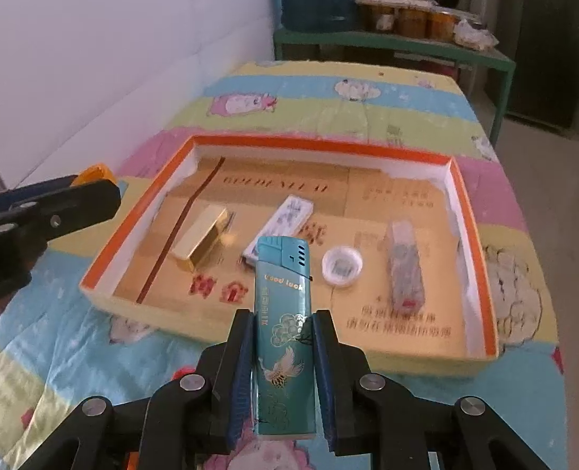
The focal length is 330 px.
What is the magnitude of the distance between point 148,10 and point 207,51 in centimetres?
20.7

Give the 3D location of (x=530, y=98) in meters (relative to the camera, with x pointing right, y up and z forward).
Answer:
(1.495, 0.841, 1.492)

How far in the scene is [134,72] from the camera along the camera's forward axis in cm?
38.9

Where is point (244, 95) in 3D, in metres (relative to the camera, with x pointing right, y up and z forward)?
(-0.079, 0.244, 0.534)

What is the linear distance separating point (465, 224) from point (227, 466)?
262 mm

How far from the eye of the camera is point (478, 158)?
14.64 inches

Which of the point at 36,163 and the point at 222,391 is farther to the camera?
the point at 36,163

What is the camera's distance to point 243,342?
0.327ft

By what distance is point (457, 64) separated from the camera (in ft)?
4.77

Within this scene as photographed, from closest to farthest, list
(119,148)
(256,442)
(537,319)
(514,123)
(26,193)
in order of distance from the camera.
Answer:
1. (26,193)
2. (256,442)
3. (537,319)
4. (119,148)
5. (514,123)

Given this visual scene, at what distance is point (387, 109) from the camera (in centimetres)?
47.1

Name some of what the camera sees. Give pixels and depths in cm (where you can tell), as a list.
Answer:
- white-blue lighter [278,224]: 27.3 cm
- gold bar-shaped case [202,240]: 26.1 cm
- cartoon-print quilt [398,99]: 49.9 cm
- teal lighter [284,338]: 11.5 cm
- clear patterned lighter [404,267]
- white cap [343,267]: 24.8 cm

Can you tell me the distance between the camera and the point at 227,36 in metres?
0.64

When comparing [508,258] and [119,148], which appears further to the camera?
[119,148]

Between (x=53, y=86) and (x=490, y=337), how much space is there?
0.46 metres

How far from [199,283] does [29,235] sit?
0.17 m

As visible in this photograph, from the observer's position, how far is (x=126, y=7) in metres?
0.33

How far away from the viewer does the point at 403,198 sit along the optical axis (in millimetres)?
312
